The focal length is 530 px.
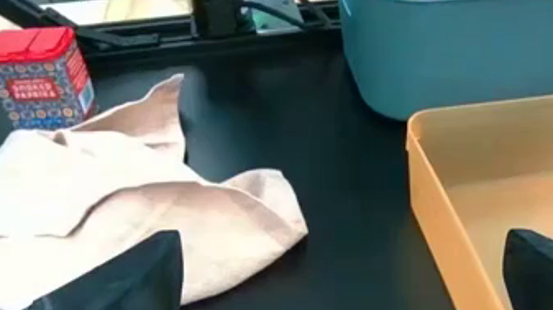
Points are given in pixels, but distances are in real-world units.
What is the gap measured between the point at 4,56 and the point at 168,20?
204 millimetres

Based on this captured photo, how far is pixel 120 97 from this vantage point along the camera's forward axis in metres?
0.509

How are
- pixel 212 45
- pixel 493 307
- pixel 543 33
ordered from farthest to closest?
pixel 212 45
pixel 543 33
pixel 493 307

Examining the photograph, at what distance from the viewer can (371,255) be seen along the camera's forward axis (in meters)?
0.345

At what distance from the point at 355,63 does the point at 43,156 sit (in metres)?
0.254

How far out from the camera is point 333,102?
0.484 meters

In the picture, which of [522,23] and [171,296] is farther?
[522,23]

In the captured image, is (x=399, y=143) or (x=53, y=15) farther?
(x=53, y=15)

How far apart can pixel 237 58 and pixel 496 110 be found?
289 mm

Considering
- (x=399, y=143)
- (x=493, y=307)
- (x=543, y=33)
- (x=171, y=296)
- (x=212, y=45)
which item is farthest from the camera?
(x=212, y=45)

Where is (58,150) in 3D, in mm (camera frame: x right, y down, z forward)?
(-149, -3, 374)

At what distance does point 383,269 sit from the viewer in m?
0.335

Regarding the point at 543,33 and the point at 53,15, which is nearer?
the point at 543,33

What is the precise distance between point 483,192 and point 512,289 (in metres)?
0.298

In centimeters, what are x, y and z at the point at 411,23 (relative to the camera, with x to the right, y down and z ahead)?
(9.4, -9.2, 37.1)

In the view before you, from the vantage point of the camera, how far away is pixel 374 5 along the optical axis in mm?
376

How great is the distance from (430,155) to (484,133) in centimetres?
4.0

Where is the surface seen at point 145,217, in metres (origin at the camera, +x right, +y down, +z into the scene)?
(-0.074, 0.036, 0.306)

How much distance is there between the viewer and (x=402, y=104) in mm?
427

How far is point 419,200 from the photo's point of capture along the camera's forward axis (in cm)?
34.7

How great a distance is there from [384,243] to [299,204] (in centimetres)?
7.0

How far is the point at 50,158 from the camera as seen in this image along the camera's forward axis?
1.221 ft

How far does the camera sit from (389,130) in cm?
44.8
